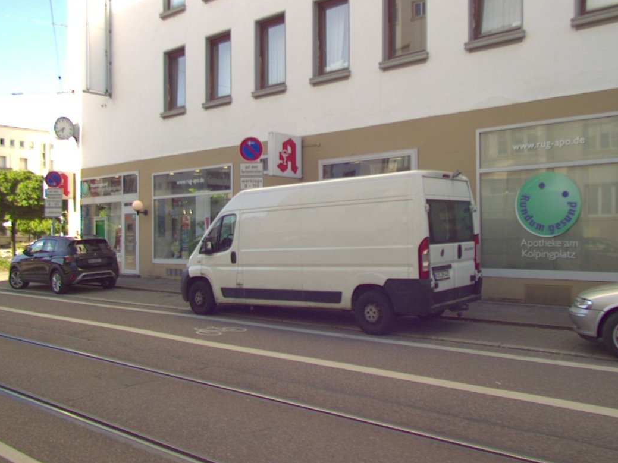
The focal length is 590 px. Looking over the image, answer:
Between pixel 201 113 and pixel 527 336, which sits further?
pixel 201 113

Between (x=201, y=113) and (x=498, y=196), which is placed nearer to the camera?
(x=498, y=196)

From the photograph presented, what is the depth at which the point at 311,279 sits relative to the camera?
9.93 metres

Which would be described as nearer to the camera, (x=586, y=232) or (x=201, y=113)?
(x=586, y=232)

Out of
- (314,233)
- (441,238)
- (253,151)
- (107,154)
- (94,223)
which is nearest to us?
(441,238)

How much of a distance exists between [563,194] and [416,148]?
3.28 m

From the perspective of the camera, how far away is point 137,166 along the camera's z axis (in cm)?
2002

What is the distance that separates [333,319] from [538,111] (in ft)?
18.3

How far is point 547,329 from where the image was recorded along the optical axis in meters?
9.59

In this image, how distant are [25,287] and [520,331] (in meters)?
14.6

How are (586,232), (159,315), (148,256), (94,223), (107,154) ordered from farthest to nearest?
(94,223)
(107,154)
(148,256)
(159,315)
(586,232)

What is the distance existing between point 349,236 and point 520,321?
3204mm

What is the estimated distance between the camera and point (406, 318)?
9300mm

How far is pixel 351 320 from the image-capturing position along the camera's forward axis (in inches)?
428

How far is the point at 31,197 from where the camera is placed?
2679 centimetres

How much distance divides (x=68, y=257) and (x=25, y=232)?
221 ft

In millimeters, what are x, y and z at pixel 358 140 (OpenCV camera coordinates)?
(1190, -2118, 14267)

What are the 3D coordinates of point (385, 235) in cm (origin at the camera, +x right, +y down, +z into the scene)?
(116, 5, 905)

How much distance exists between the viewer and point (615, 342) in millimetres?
7207

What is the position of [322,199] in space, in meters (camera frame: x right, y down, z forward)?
(0.21, -0.51, 9.88)

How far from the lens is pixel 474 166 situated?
12.5 metres

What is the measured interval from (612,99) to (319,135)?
263 inches

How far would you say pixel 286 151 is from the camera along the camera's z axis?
1479 cm
